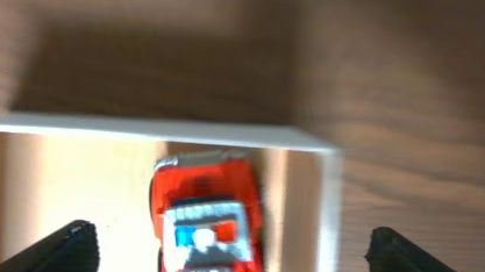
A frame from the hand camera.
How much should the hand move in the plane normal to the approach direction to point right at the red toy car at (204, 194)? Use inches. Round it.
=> You'd move 1 inch left and 2 inches down.
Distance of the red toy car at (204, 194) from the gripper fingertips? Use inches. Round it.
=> Something like 4 inches.
